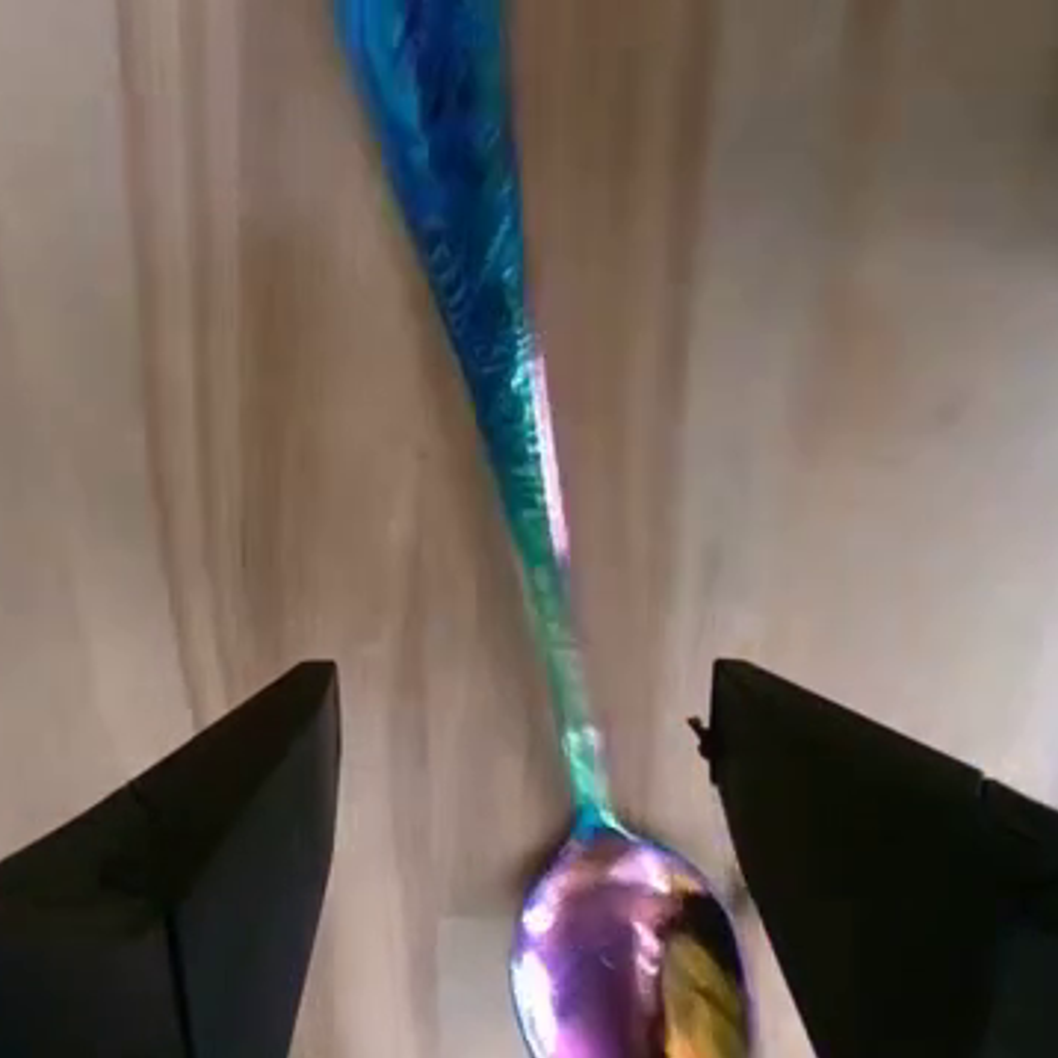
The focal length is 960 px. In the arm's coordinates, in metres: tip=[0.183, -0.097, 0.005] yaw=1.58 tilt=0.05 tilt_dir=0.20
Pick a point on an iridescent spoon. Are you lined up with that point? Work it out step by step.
Iridescent spoon: at (524, 506)
Going straight down, the gripper lands at: (528, 630)
Error right in the picture ≈ -0.001 m
Error up in the picture ≈ 0.017 m
Picture right, in the arm's axes = (cos(yaw), sin(yaw)) = (cos(1.58), sin(1.58)) = (-0.009, 1.000)
Picture up, in the arm's axes = (-sin(yaw), cos(yaw)) = (-1.000, -0.009)
Move = error right × picture right + error up × picture up = -0.001 × (-0.009, 1.000) + 0.017 × (-1.000, -0.009) = (-0.017, -0.001) m
New position = tip + move = (0.183, -0.097) + (-0.017, -0.001) = (0.166, -0.098) m
Distance to move = √((-0.017)² + (-0.001)²) = 0.017 m
Lined up (within 0.02 m)? 0.017 < 0.02, so yes
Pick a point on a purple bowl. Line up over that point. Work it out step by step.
Purple bowl: at (619, 953)
Going straight down, the gripper lands at: (528, 630)
Error right in the picture ≈ 0.014 m
Error up in the picture ≈ -0.047 m
Picture right, in the arm's axes = (cos(yaw), sin(yaw)) = (cos(1.58), sin(1.58)) = (-0.009, 1.000)
Picture up, in the arm's axes = (-sin(yaw), cos(yaw)) = (-1.000, -0.009)
Move = error right × picture right + error up × picture up = 0.014 × (-0.009, 1.000) + (-0.047) × (-1.000, -0.009) = (0.047, 0.014) m
New position = tip + move = (0.183, -0.097) + (0.047, 0.014) = (0.230, -0.083) m
Distance to move = √(0.047² + 0.014²) = 0.049 m
Lined up to begin with (within 0.02 m)? 0.049 ≥ 0.02, so no
